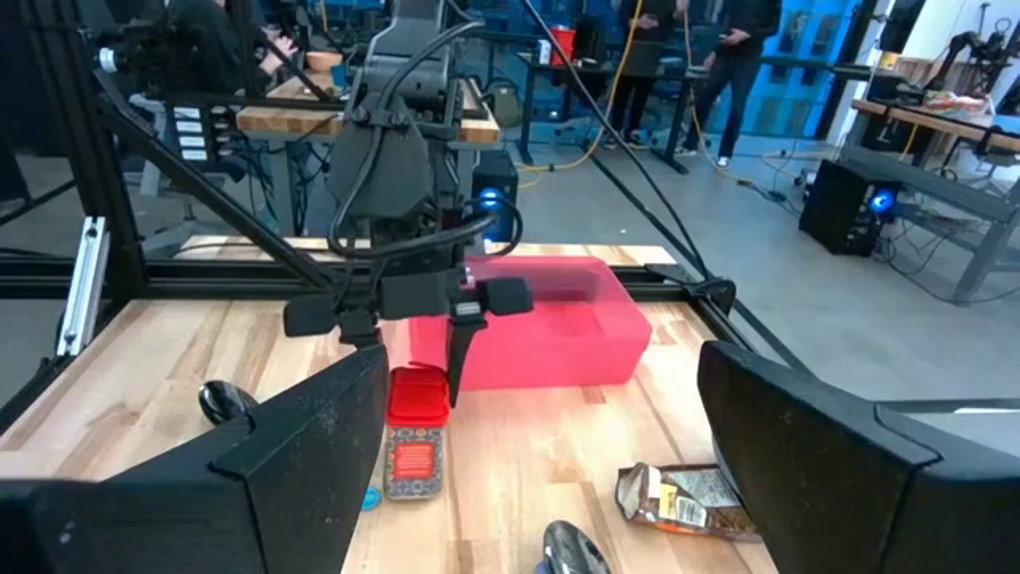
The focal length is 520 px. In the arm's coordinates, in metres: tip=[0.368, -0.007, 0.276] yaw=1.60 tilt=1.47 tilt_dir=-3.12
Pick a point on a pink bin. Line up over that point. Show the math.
Pink bin: pixel (571, 343)
Where the gripper would land: below the picture
Gap right in the picture ~ 0.062 m
Gap up in the picture ~ 0.347 m
Picture right, in the arm's axes = (cos(yaw), sin(yaw)) = (cos(1.60), sin(1.60)) = (-0.029, 1.000)
Picture up, in the arm's axes = (-sin(yaw), cos(yaw)) = (-1.000, -0.029)
Move = gap right * picture right + gap up * picture up = 0.062 * (-0.029, 1.000) + 0.347 * (-1.000, -0.029) = (-0.349, 0.052) m
Target = tip + move = (0.368, -0.007) + (-0.349, 0.052) = (0.019, 0.045) m
Distance to move = sqrt((-0.349)**2 + 0.052**2) = 0.353 m
Lined up to begin with (within 0.02 m)? 0.353 >= 0.02, so no
